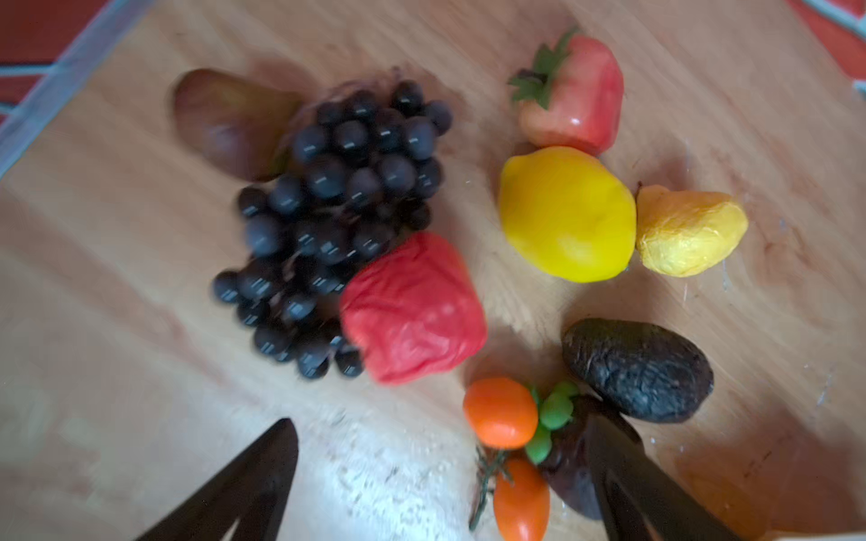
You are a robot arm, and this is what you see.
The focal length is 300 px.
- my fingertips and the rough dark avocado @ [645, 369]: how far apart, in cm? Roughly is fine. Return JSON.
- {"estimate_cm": 14}
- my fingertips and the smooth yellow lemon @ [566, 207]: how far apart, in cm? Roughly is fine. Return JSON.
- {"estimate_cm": 12}
